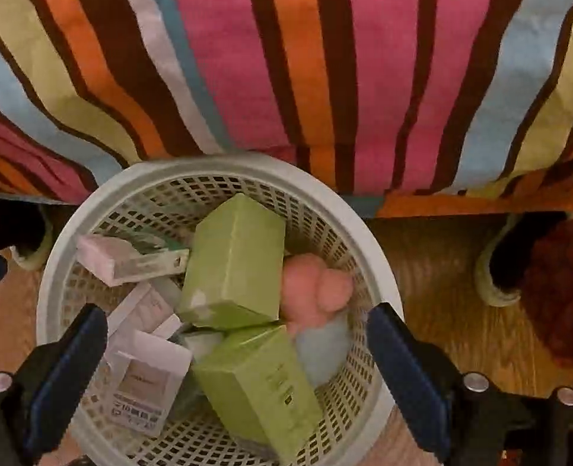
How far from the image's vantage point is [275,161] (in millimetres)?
224

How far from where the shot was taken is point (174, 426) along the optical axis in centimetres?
27.0

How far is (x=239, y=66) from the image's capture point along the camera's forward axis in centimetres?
16.2

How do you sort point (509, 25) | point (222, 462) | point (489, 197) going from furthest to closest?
point (489, 197)
point (222, 462)
point (509, 25)

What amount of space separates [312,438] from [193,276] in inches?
5.87

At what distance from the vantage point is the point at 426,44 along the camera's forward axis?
14.2 cm

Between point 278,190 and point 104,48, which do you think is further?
point 278,190

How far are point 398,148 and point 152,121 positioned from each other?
0.16m

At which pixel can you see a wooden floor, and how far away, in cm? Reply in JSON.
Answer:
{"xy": [427, 260], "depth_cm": 42.6}

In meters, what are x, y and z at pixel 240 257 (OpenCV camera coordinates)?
(-0.029, 0.016, 0.232)

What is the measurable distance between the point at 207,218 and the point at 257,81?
4.63 inches

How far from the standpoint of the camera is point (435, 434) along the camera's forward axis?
0.235ft

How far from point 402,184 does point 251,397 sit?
189 millimetres

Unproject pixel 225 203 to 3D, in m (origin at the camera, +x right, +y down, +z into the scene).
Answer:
(-0.042, -0.020, 0.251)

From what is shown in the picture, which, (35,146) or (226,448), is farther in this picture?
(226,448)

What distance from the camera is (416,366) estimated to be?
0.09 meters

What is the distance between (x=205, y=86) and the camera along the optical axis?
0.17 metres

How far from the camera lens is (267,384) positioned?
225mm
